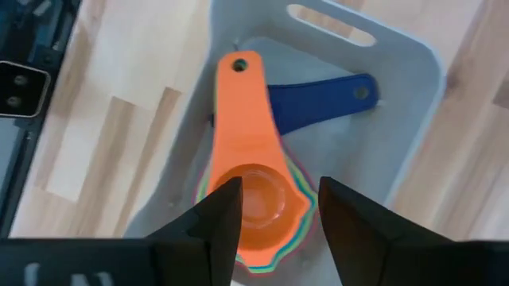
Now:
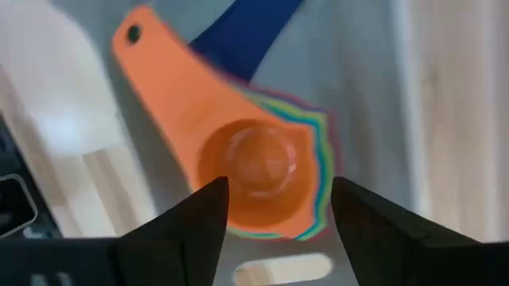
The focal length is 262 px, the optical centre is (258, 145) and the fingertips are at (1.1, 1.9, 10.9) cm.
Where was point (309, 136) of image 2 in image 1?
[305, 207]
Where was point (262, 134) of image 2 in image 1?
[273, 184]
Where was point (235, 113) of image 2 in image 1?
[270, 161]
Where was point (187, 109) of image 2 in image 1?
[241, 137]
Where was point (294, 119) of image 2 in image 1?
[303, 191]
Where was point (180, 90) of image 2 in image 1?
[245, 122]
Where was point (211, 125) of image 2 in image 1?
[249, 159]
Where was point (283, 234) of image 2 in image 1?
[244, 261]
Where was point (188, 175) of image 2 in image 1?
[209, 180]
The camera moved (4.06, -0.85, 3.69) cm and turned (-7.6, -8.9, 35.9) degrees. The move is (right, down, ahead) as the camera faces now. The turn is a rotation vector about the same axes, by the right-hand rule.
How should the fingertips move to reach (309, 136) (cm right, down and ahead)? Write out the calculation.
Match in image 1: (305, 207)
Lens distortion: small
Without the rotation = (305, 207) rotated by (7.6, 8.9, -35.9) degrees = (363, 122)
Parallax in x = 363 - 309 = 54 px
Pixels from centre = 363 - 258 = 105 px
Depth = (focal length · move right - pixels from centre · move ahead) / parallax = (262 · 4.06 - 105 · 3.69) / 54 = (1063.72 - 387.45) / 54 = 676.27 / 54 = 12.5 cm
Right of the camera = (x - centre x) · depth / focal length = (309 - 258) · 12.5 / 262 = 2.4 cm
Down from the camera = (y - centre y) · depth / focal length = (136 - 145) · 12.5 / 262 = -0.4 cm
From the fingertips = (right, down, depth) - fingertips = (2.4, -0.4, 12.5) - (1.1, 1.9, 10.9) = (1.3, -2.3, 1.6) cm
Would closing now pinch that exact spot? no
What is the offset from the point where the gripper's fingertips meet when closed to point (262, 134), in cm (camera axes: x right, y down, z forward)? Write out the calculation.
Match in image 1: (273, 184)
Lens distortion: small
Without the rotation = (273, 184) rotated by (7.6, 8.9, -35.9) degrees = (322, 123)
Parallax in x = 322 - 262 = 60 px
Pixels from centre = 322 - 258 = 64 px
Depth = (focal length · move right - pixels from centre · move ahead) / parallax = (262 · 4.06 - 64 · 3.69) / 60 = (1063.72 - 236.16) / 60 = 827.56 / 60 = 13.8 cm
Right of the camera = (x - centre x) · depth / focal length = (262 - 258) · 13.8 / 262 = 0.2 cm
Down from the camera = (y - centre y) · depth / focal length = (134 - 145) · 13.8 / 262 = -0.6 cm
From the fingertips = (right, down, depth) - fingertips = (0.2, -0.6, 13.8) - (1.1, 1.9, 10.9) = (-0.9, -2.5, 2.9) cm
Would closing now pinch that exact spot? no
